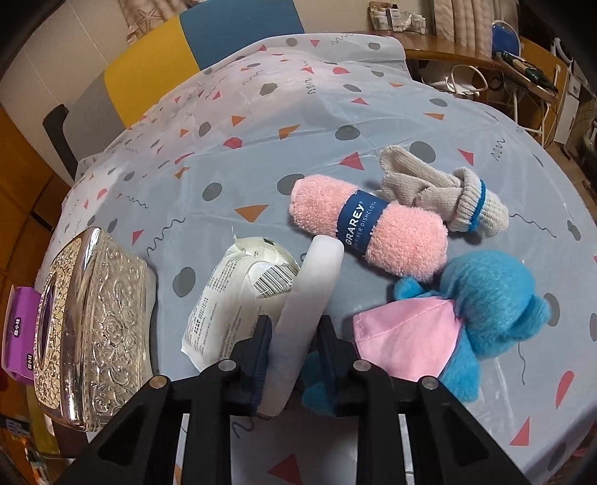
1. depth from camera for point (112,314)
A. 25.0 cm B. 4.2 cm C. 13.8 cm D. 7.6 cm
C
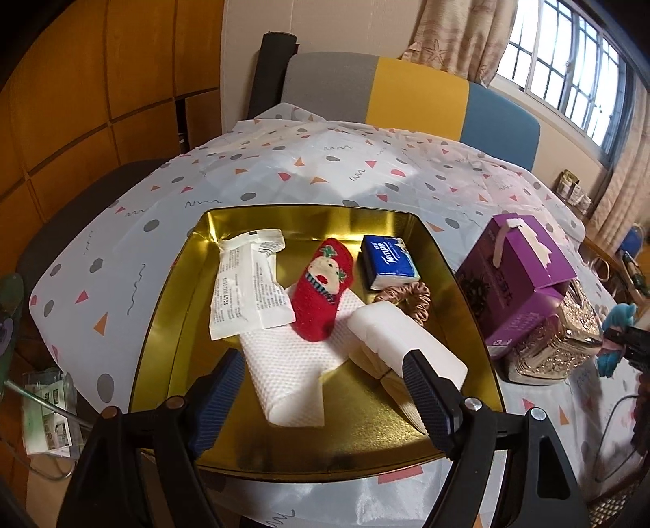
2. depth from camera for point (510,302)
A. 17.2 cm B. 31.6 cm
A
